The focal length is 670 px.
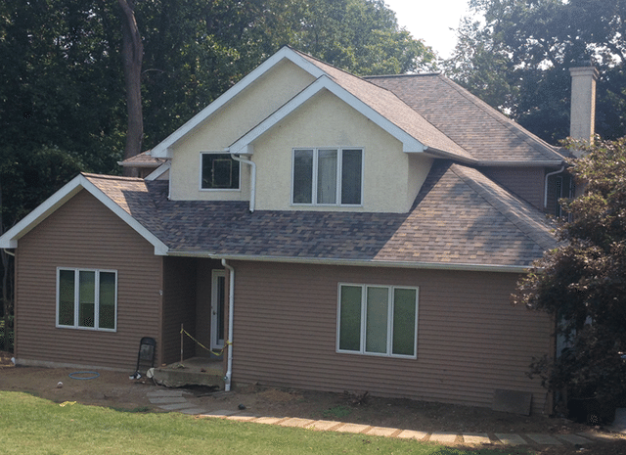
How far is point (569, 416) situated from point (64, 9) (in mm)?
27312

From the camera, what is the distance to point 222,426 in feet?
39.3

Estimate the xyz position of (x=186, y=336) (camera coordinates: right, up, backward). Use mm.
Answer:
(-3284, -2815, -17453)

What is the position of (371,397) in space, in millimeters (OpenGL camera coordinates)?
(1219, -3566, -14102)

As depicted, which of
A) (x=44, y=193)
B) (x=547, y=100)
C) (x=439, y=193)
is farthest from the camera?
(x=547, y=100)

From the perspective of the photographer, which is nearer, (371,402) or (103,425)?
(103,425)

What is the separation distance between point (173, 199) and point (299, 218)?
438cm

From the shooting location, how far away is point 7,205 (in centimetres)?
2748

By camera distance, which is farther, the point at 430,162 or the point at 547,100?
the point at 547,100

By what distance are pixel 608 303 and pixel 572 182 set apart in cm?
1131

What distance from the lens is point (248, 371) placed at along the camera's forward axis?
15.3 metres

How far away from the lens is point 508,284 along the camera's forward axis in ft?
43.2

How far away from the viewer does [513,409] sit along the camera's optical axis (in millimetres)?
12844

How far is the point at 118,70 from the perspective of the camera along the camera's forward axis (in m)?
31.8

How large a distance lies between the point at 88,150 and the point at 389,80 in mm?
14215

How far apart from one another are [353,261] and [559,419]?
16.3ft

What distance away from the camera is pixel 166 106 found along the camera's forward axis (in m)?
33.3

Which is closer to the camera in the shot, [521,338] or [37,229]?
[521,338]

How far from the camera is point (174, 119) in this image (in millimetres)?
32719

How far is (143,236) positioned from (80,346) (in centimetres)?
355

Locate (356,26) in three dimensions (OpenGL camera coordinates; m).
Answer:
(3.06, 14.08, -47.25)

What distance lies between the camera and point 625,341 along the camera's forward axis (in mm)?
9883

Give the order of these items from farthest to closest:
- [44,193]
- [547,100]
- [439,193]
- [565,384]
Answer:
[547,100], [44,193], [439,193], [565,384]
